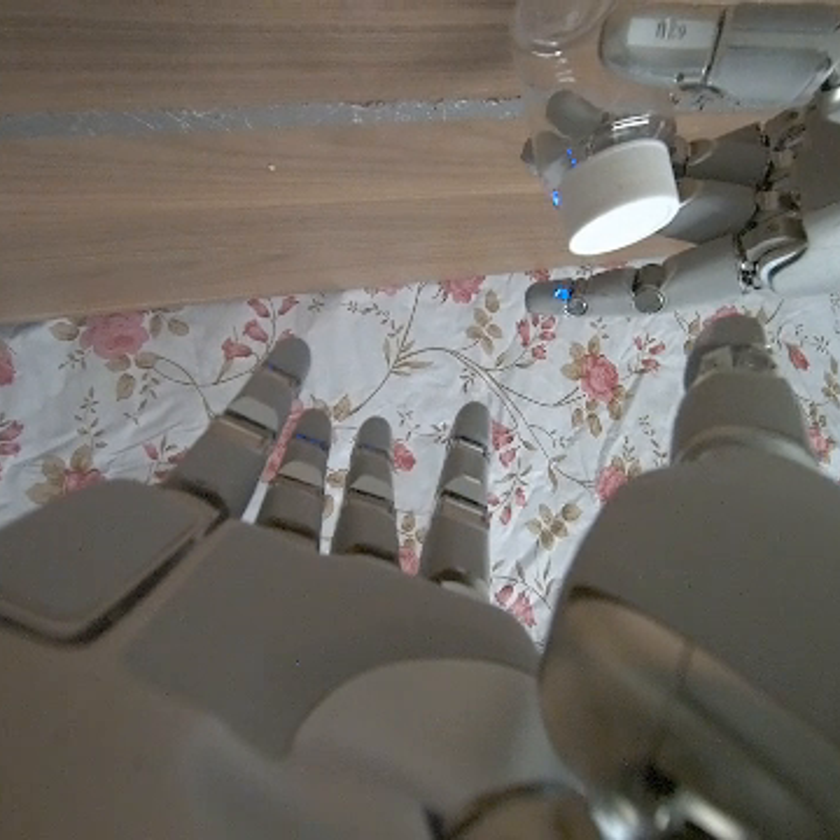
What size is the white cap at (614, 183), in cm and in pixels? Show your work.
Real size ≈ 3.2 cm
Edges: (605, 150), (632, 244)
Size in pixels = √((632 − 605)² + (244 − 150)²) = 98 px
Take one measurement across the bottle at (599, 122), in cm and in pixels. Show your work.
Real size ≈ 4.8 cm
Edges: (530, 131), (673, 114)
Size in pixels = √((673 − 530)² + (131 − 114)²) = 144 px
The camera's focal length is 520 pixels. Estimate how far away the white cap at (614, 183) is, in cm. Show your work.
Depth = focal length × real size ÷ size in pixels = 520 × 3.2 ÷ 98 = 17.0 cm
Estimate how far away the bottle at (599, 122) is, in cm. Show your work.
Depth = focal length × real size ÷ size in pixels = 520 × 4.8 ÷ 144 = 17.3 cm
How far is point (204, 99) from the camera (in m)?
0.285
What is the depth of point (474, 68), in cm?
30.1
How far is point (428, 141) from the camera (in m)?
0.355
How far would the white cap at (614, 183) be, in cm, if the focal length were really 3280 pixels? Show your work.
Depth = focal length × real size ÷ size in pixels = 3280 × 3.2 ÷ 98 = 107.1 cm
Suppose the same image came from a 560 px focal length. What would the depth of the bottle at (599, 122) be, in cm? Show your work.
Depth = focal length × real size ÷ size in pixels = 560 × 4.8 ÷ 144 = 18.7 cm
